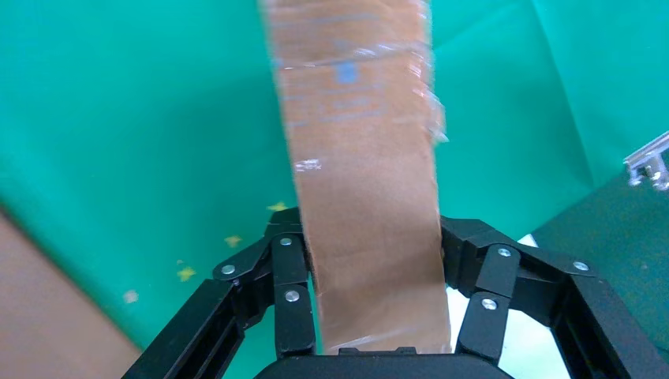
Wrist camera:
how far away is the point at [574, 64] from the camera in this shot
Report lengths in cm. approx. 39.6 centimetres
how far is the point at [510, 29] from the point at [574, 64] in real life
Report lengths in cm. approx. 9.9 centimetres
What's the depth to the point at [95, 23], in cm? approx. 28.2 centimetres
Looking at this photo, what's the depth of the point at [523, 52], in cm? approx. 37.7 centimetres
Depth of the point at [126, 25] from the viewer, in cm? approx. 28.8 centimetres
